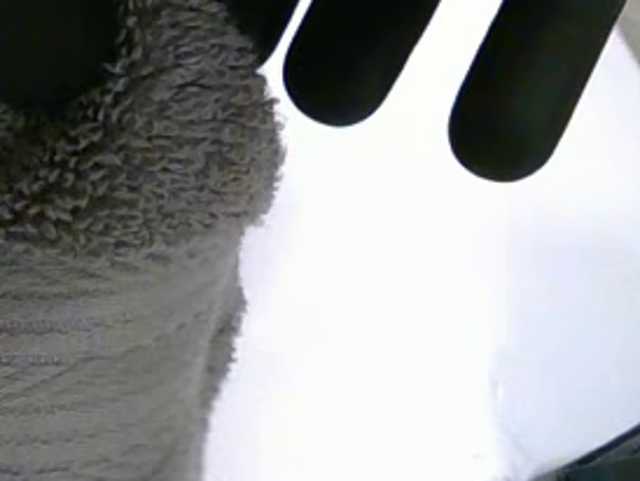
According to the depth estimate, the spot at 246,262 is 12.7 in from the camera.
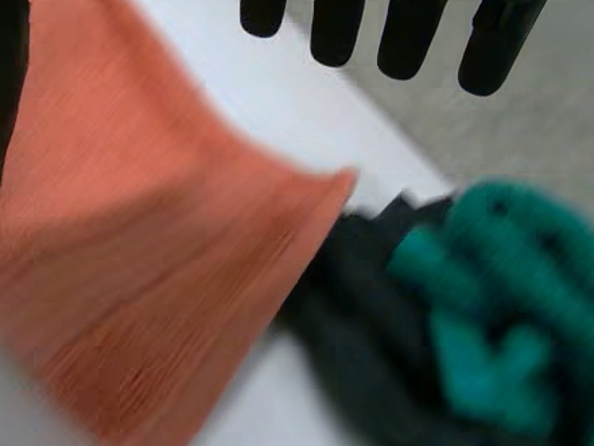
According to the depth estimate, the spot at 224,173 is 11.7 in from the camera.
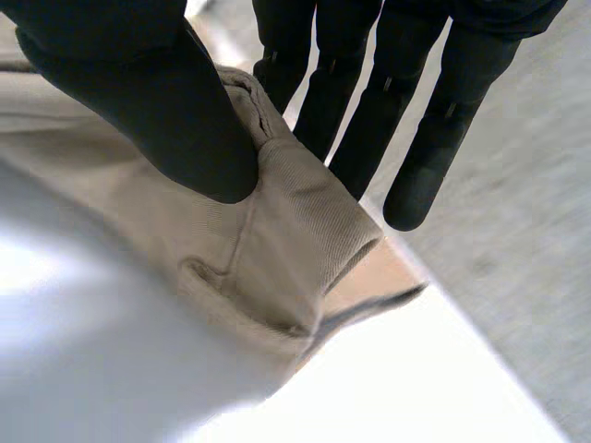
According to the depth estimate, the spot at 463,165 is 21.5 in from the camera.
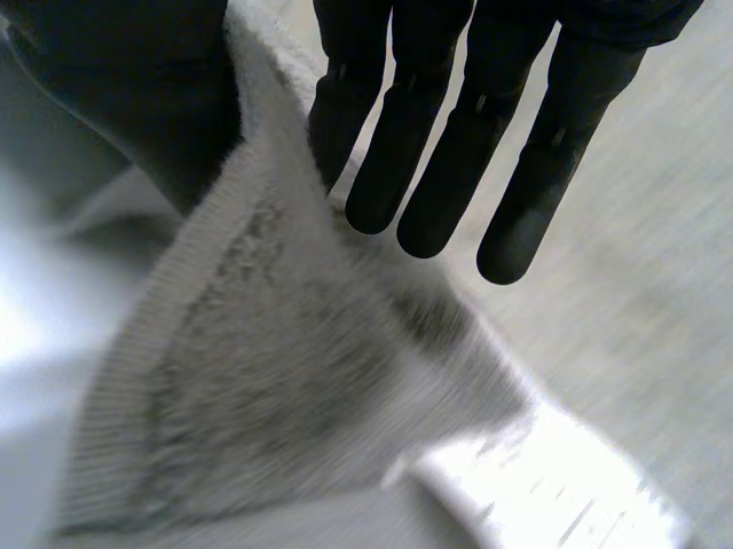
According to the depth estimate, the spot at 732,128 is 17.3 in from the camera.
